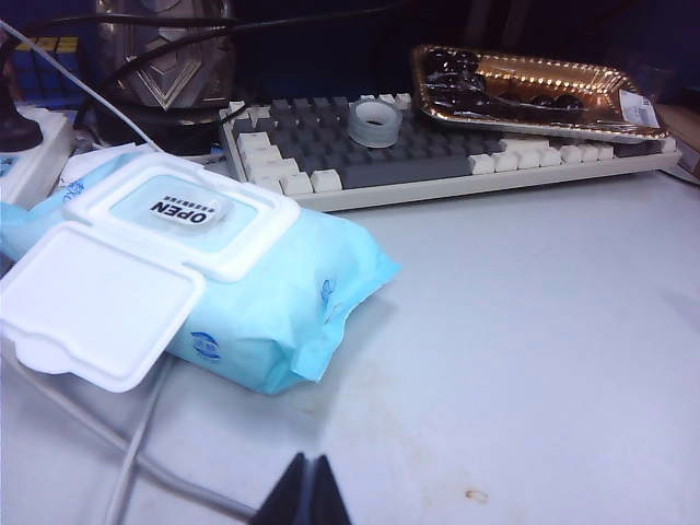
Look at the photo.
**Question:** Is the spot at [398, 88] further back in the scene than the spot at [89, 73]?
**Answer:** yes

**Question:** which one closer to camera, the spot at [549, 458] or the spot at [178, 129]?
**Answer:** spot at [549, 458]

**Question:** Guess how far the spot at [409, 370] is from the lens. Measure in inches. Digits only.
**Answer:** 11.3

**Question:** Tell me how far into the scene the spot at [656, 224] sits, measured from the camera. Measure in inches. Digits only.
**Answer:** 18.0

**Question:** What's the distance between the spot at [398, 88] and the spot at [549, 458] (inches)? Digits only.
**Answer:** 19.1

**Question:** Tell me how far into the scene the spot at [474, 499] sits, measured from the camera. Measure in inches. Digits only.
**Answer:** 9.0

